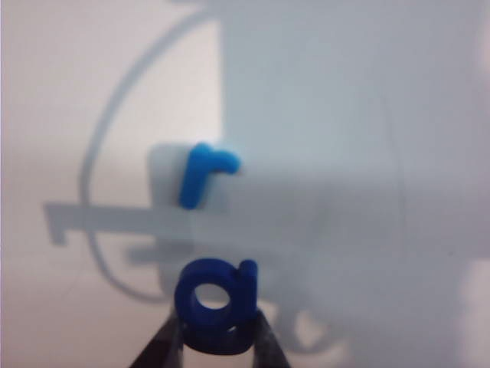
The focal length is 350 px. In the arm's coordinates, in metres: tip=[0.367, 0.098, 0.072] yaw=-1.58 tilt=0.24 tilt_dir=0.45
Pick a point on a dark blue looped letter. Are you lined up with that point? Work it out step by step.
Dark blue looped letter: at (214, 295)
Spot straight below the gripper: (221, 303)
Error right in the picture ≈ -0.009 m
Error up in the picture ≈ -0.022 m, ignoring height (the point only appears above the landing spot because of the viewpoint)
Picture right, in the arm's axes = (cos(yaw), sin(yaw)) = (cos(-1.58), sin(-1.58)) = (-0.009, -1.000)
Picture up, in the arm's axes = (-sin(yaw), cos(yaw)) = (1.000, -0.009)
Move = error right · picture right + error up · picture up = -0.009 · (-0.009, -1.000) + (-0.022) · (1.000, -0.009) = (-0.022, 0.009) m
Goal = tip + move = (0.367, 0.098) + (-0.022, 0.009) = (0.345, 0.107) m
Length of the move = √((-0.022)² + 0.009²) = 0.024 m
Lined up (within 0.02 m)? 0.024 ≥ 0.02, so no
